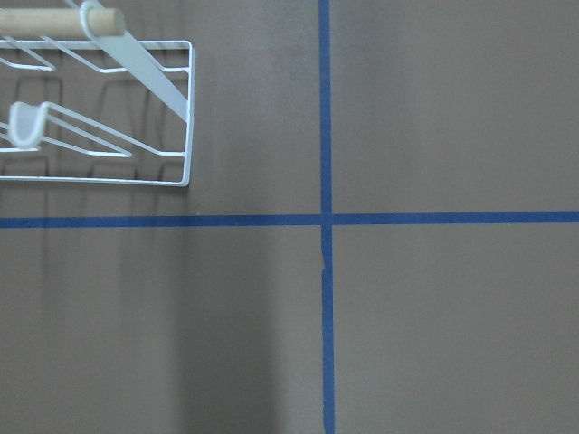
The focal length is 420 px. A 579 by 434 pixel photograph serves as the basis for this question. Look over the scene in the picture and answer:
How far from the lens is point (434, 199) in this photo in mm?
369

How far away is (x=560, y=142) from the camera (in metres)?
0.367

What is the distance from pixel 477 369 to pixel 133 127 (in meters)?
0.375

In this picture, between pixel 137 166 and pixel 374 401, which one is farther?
pixel 137 166

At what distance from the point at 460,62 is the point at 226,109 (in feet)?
0.707

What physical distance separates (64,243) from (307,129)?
0.246 m

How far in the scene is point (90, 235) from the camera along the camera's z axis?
385 mm

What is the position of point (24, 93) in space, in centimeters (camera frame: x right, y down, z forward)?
(-25.2, -11.6, 39.6)

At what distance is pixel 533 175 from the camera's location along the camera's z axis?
36.6 centimetres

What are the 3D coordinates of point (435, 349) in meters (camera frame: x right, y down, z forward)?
(0.125, 0.116, 0.361)

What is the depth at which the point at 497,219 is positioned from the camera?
1.199ft

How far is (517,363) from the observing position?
356mm

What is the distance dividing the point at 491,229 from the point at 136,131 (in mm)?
332

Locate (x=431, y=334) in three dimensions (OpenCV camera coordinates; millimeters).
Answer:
(122, 103, 362)

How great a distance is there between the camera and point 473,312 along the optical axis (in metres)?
0.361

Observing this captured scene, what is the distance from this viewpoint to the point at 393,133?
0.376 metres

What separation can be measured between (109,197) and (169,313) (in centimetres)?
12.0

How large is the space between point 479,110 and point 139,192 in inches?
12.40

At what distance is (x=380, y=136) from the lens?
0.376 metres
